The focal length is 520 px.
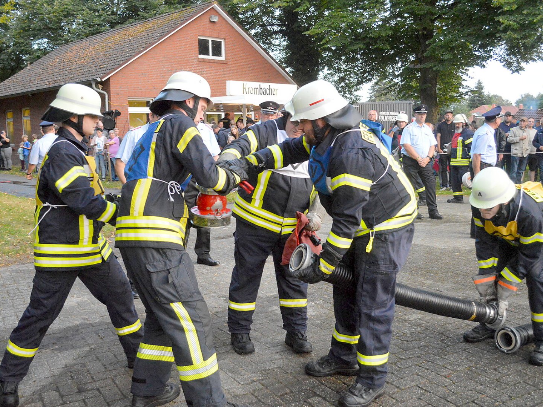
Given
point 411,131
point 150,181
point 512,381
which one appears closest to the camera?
point 150,181

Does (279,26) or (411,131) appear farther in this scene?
(279,26)

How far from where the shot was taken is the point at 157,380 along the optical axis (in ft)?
10.8

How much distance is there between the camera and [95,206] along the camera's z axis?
334 centimetres

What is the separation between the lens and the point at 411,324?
4.79 metres

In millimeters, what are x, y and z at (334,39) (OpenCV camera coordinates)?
(3024, -7852, 25102)

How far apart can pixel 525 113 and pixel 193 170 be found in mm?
37077

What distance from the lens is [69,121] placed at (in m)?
3.52

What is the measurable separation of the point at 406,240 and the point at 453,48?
2076cm

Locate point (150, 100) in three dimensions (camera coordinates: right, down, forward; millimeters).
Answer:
(-5470, -4653, 23451)

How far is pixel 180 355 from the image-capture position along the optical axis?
2974 millimetres

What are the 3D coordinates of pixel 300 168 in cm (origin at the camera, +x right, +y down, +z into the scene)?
(24, -29, 426)

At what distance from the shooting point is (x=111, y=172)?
1695 cm

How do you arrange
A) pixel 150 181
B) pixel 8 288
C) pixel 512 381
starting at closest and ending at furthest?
pixel 150 181, pixel 512 381, pixel 8 288

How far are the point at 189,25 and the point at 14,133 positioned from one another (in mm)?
12303

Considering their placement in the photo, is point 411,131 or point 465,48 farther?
point 465,48

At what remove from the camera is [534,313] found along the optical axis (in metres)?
4.16

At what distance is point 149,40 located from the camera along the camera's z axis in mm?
23575

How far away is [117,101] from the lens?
72.7ft

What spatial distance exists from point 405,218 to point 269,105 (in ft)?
9.16

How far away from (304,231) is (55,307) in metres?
1.81

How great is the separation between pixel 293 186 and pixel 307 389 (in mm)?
1528

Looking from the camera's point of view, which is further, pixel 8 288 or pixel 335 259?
pixel 8 288
